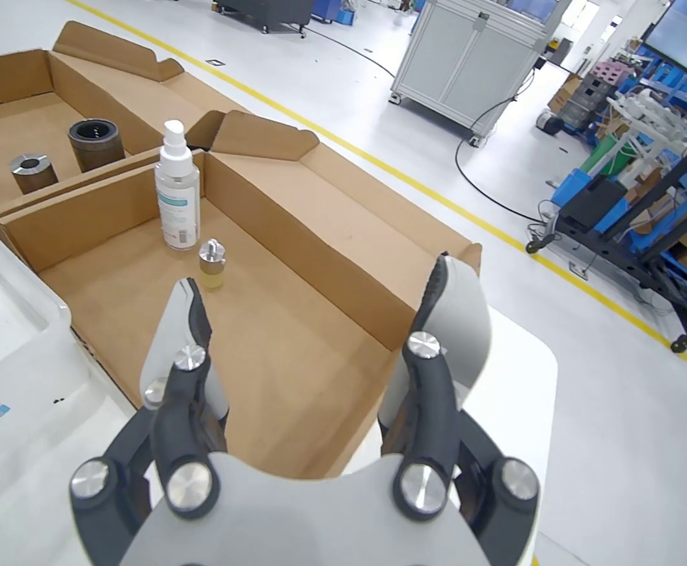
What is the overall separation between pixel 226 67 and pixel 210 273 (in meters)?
2.534

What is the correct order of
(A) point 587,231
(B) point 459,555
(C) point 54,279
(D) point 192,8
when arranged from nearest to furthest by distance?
(B) point 459,555 < (C) point 54,279 < (A) point 587,231 < (D) point 192,8

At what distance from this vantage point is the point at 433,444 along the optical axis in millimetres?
68

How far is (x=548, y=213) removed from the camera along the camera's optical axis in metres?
2.174

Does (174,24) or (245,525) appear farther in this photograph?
(174,24)

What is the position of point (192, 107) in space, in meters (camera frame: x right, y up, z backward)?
(-0.284, 0.326, -0.541)

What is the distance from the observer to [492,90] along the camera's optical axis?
2.237 metres

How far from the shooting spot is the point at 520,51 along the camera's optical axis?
202.3 centimetres

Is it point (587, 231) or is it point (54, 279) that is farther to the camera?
point (587, 231)

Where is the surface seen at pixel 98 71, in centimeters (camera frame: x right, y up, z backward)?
(-38.6, 33.5, -43.1)

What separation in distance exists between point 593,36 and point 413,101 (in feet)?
12.952

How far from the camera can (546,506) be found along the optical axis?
939 mm

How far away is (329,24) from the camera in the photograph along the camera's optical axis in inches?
169.43

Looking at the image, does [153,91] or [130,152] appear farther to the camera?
[153,91]

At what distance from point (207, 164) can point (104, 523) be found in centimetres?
38.6

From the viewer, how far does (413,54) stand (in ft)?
8.240

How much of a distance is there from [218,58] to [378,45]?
3.008m

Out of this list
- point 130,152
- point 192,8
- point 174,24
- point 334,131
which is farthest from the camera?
point 192,8

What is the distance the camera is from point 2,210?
0.754ft

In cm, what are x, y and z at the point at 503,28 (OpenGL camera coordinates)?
(107.5, 170.1, -200.1)

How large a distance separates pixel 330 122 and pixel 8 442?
7.433 ft

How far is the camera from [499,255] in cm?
170.0

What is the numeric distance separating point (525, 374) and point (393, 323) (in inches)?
7.46
